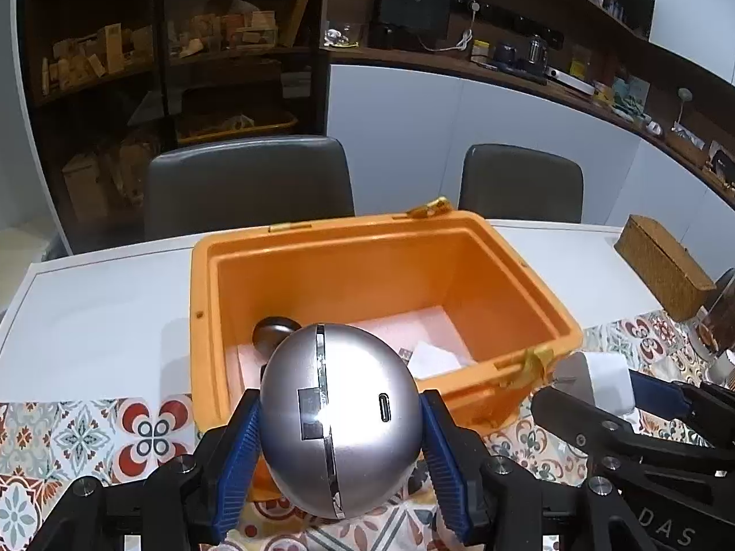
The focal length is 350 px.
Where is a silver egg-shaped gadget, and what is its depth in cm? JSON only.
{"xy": [337, 418], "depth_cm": 9.4}
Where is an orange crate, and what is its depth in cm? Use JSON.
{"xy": [535, 298], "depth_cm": 28.4}
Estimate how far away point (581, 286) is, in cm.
52.6
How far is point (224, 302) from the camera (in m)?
0.301
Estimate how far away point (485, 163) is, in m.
0.602
